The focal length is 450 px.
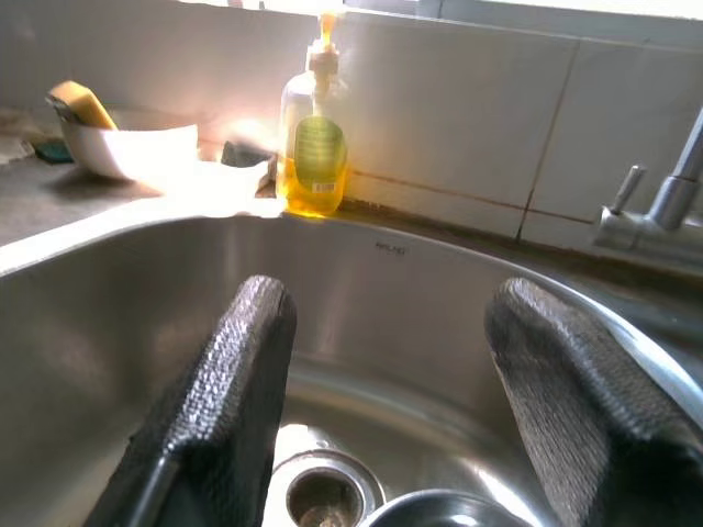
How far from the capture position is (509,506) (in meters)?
0.365

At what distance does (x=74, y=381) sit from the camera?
0.348 metres

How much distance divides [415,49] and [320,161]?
0.453 ft

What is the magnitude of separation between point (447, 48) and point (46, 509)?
49.5 centimetres

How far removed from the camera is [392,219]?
454 mm

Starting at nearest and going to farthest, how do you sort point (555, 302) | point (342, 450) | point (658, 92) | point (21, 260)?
point (555, 302) → point (21, 260) → point (658, 92) → point (342, 450)

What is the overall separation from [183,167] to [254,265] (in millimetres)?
124

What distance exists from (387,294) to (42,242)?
0.288 metres

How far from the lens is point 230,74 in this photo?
0.488 metres

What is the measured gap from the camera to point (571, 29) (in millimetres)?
422

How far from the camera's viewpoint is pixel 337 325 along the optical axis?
466 mm

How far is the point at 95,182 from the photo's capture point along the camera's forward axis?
0.450 metres

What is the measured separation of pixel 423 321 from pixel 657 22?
13.52 inches

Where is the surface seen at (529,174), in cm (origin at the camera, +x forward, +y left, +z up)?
(42.3, -16.6, 8.0)

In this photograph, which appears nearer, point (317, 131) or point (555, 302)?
point (555, 302)

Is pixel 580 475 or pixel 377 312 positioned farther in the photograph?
pixel 377 312

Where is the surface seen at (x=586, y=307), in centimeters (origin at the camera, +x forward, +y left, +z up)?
(35.1, -18.2, -3.9)

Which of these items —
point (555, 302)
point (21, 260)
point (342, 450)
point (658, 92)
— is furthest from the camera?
point (342, 450)

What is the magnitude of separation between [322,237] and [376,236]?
0.054 metres

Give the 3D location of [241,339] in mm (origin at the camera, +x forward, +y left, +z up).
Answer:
(71, 18, -13)

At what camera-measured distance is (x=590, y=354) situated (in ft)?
0.227

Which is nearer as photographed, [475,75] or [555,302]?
[555,302]

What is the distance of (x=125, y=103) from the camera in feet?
1.788
